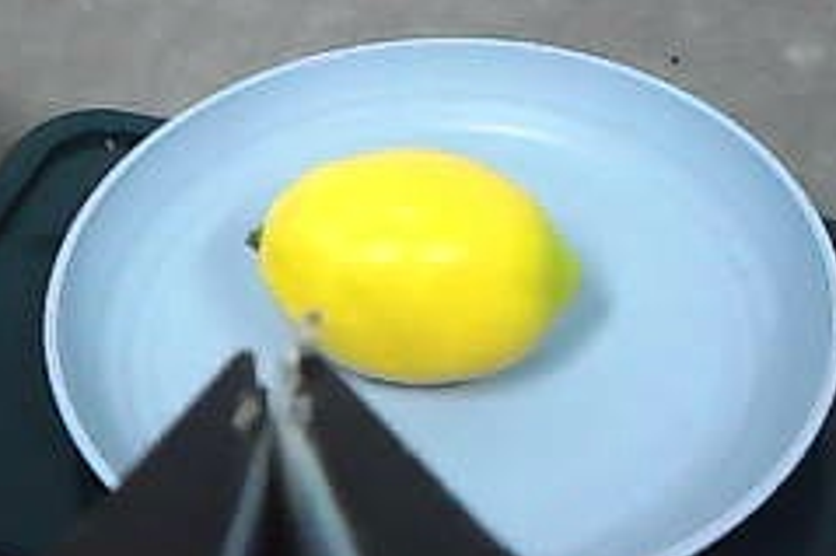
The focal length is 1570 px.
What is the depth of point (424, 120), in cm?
46.7
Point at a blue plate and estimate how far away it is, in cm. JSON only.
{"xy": [669, 400], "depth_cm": 38.3}
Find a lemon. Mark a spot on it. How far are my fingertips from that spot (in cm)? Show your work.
Where the fingertips would meet: pixel (285, 468), depth ~ 12.3 cm
Lemon: pixel (428, 271), depth ~ 36.7 cm
Ahead = object depth - fingertip depth = 36.7 - 12.3 = 24.4 cm
Right of the fingertips ~ 3.5 cm
Down from the fingertips ~ 1.3 cm
Straight-line distance = sqrt(ahead**2 + right**2 + down**2) = sqrt(24.4**2 + 3.5**2 + 1.3**2) = 24.7 cm
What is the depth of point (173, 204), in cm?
44.4
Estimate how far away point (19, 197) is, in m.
0.47
